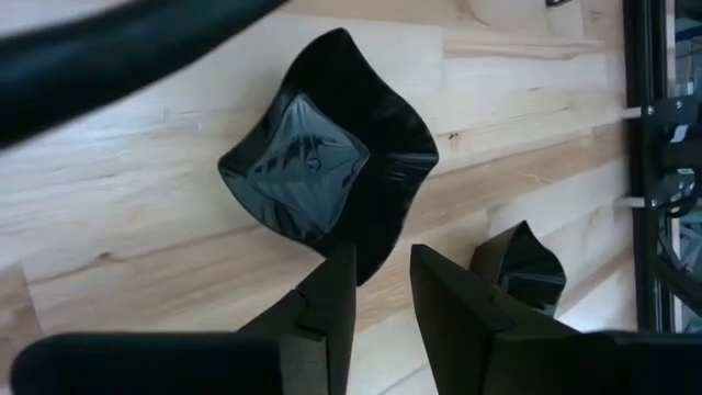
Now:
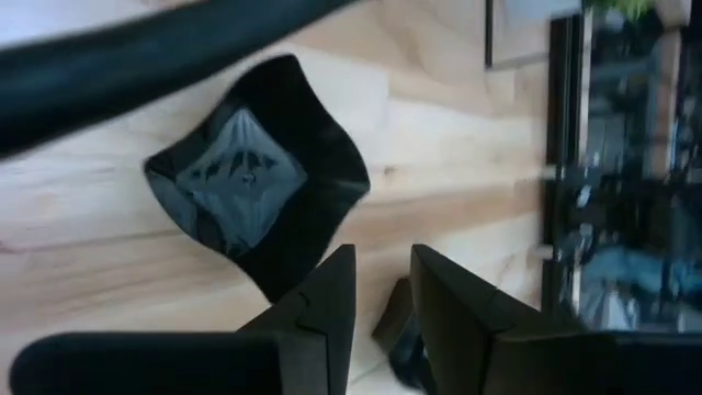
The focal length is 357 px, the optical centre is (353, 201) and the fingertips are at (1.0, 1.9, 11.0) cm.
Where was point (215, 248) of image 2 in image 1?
[292, 237]
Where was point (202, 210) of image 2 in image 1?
[275, 201]
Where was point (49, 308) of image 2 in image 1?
[156, 309]
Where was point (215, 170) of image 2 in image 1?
[281, 160]
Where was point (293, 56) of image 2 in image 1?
[343, 30]
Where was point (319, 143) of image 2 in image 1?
[378, 117]
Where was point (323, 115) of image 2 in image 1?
[379, 88]
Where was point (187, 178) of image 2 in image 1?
[256, 172]
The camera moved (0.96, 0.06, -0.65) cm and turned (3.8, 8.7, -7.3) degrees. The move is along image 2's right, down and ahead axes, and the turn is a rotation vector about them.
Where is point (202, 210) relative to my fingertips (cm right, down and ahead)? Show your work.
Match in image 1: (275, 201)
Lens distortion: small, but the shift is too small to rely on once the turn is undone
Depth by eye ≈ 16.6 cm
Right of the camera = (x - centre x) * depth / focal length = (202 - 353) * 16.6 / 357 = -7.0 cm
Down from the camera = (y - centre y) * depth / focal length = (210 - 201) * 16.6 / 357 = 0.4 cm
From the fingertips = (right, down, depth) - fingertips = (-7.0, 0.4, 16.6) - (1.0, 1.9, 11.0) = (-8.0, -1.5, 5.6) cm
Between the fingers? no
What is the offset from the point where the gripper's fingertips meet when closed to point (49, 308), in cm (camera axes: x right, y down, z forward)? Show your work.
Match in image 1: (156, 309)
Lens distortion: small, but the shift is too small to rely on once the turn is undone
Depth by eye ≈ 13.5 cm
Right of the camera = (x - centre x) * depth / focal length = (49 - 353) * 13.5 / 357 = -11.5 cm
Down from the camera = (y - centre y) * depth / focal length = (308 - 201) * 13.5 / 357 = 4.0 cm
From the fingertips = (right, down, depth) - fingertips = (-11.5, 4.0, 13.5) - (1.0, 1.9, 11.0) = (-12.5, 2.1, 2.5) cm
Between the fingers? no
